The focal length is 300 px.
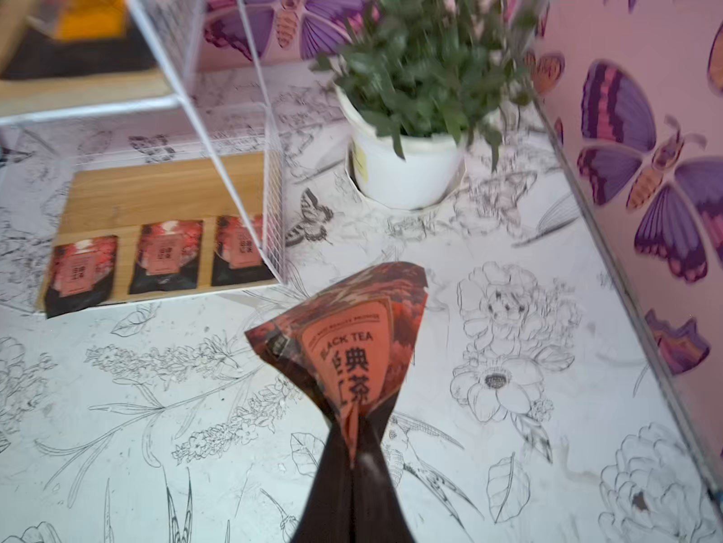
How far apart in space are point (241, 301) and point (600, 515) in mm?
414

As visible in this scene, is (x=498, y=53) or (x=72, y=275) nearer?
(x=498, y=53)

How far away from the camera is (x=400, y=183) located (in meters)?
0.337

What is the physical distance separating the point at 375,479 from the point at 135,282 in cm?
39.3

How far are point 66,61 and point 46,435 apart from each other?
36.1 cm

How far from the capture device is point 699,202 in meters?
0.323

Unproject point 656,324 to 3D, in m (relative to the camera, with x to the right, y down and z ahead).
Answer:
(0.356, 0.060, 0.383)

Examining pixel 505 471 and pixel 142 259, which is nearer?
pixel 505 471

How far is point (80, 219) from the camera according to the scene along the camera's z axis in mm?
387

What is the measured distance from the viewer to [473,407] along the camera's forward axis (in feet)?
1.069

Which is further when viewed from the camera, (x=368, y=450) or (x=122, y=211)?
(x=122, y=211)

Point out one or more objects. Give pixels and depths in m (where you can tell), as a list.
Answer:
- shelf (158, 192): 0.404 m
- tea bag (349, 339)

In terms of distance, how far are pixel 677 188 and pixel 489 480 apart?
0.350 meters

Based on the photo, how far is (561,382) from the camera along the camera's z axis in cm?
33.5

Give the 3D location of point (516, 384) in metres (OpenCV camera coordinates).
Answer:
(0.165, 0.112, 0.334)

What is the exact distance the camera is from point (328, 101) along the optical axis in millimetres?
477

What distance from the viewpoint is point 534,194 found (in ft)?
1.367

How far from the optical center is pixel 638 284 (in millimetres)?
395
